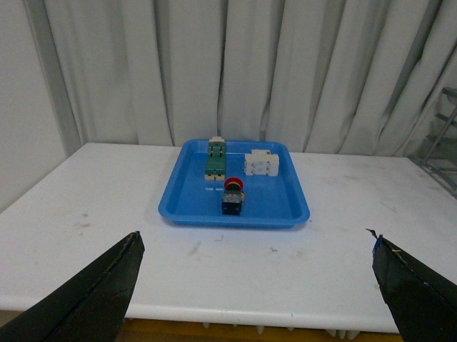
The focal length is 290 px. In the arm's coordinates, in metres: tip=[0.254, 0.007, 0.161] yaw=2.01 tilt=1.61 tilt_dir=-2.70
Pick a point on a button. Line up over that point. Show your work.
Button: at (233, 196)
Going straight down, the gripper lands: below the picture
Error right in the picture ≈ 0.007 m
Error up in the picture ≈ 0.356 m
Picture right, in the arm's axes = (cos(yaw), sin(yaw)) = (cos(2.01), sin(2.01)) = (-0.425, 0.905)
Picture up, in the arm's axes = (-sin(yaw), cos(yaw)) = (-0.905, -0.425)
Move = error right × picture right + error up × picture up = 0.007 × (-0.425, 0.905) + 0.356 × (-0.905, -0.425) = (-0.325, -0.145) m
Target = tip + move = (0.254, 0.007) + (-0.325, -0.145) = (-0.071, -0.138) m
Length of the move = √((-0.325)² + (-0.145)²) = 0.356 m
Lined up before the move (within 0.02 m)? 0.356 ≥ 0.02, so no
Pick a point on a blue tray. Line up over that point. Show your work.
Blue tray: at (187, 206)
Going straight down, the gripper lands: below the picture
Error right in the picture ≈ -0.077 m
Error up in the picture ≈ 0.368 m
Picture right, in the arm's axes = (cos(yaw), sin(yaw)) = (cos(2.01), sin(2.01)) = (-0.425, 0.905)
Picture up, in the arm's axes = (-sin(yaw), cos(yaw)) = (-0.905, -0.425)
Move = error right × picture right + error up × picture up = -0.077 × (-0.425, 0.905) + 0.368 × (-0.905, -0.425) = (-0.300, -0.226) m
Target = tip + move = (0.254, 0.007) + (-0.300, -0.226) = (-0.046, -0.219) m
Length of the move = √((-0.300)² + (-0.226)²) = 0.376 m
Lined up before the move (within 0.02 m)? 0.376 ≥ 0.02, so no
